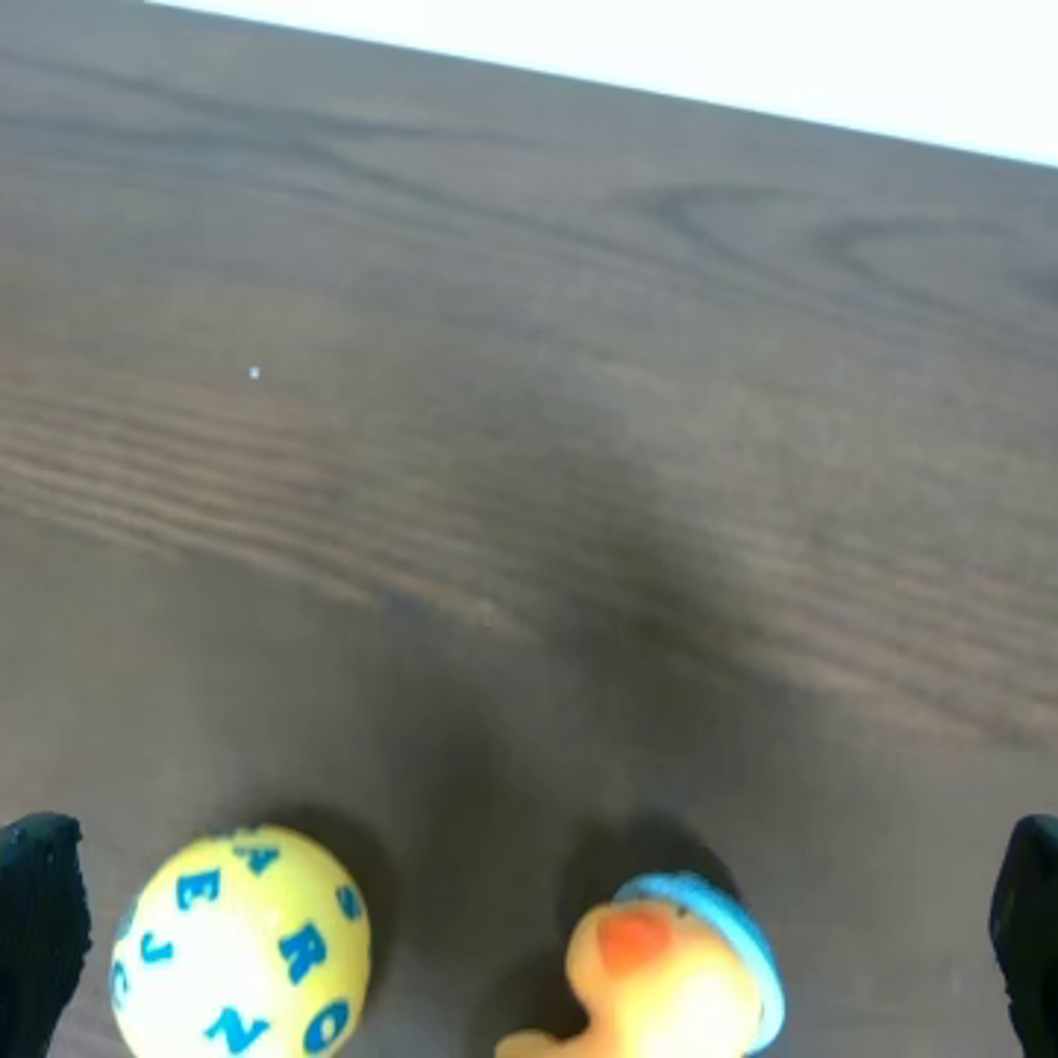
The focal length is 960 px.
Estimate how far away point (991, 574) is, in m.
0.374
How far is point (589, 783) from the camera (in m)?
0.321
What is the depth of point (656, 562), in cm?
36.9
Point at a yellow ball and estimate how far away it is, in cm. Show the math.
Pixel: (242, 938)
Edge pixels: (116, 941), (368, 941)
Span in the image = 368 − 116 = 252 px
Physical span ≈ 6.2 cm
Distance = focal length × physical span ÷ span in the image = 960 × 6.2 ÷ 252 = 23.6 cm
